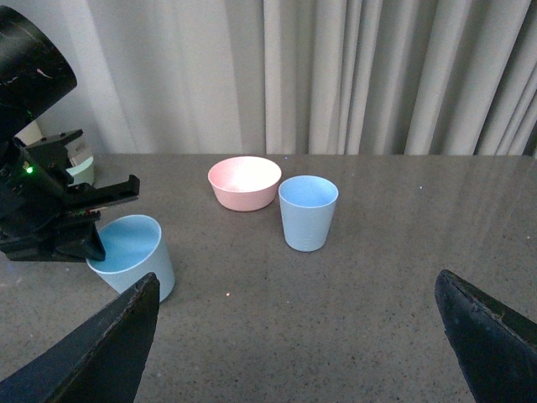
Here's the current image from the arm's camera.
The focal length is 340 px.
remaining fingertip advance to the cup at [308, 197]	34.2 centimeters
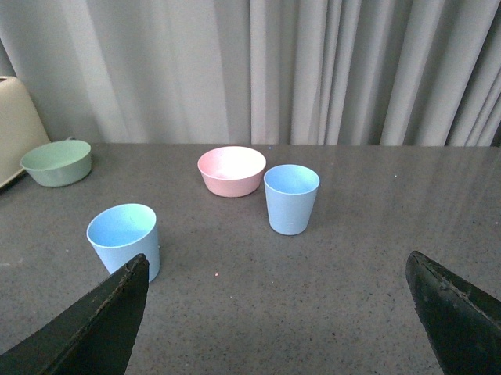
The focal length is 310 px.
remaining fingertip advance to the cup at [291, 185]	34.0 centimeters
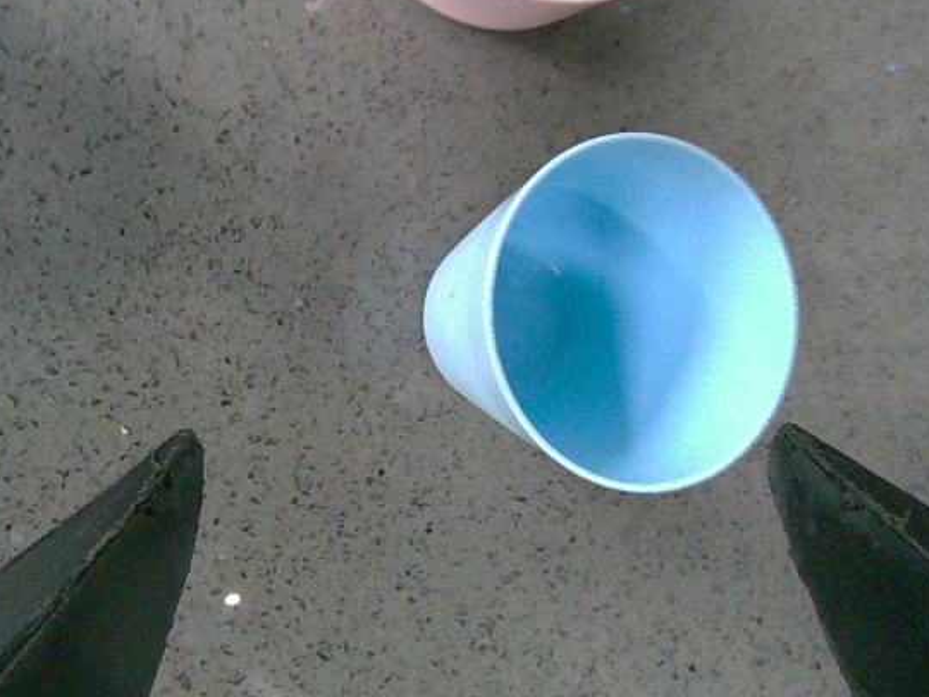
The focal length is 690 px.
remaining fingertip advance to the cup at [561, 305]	11.6 centimeters
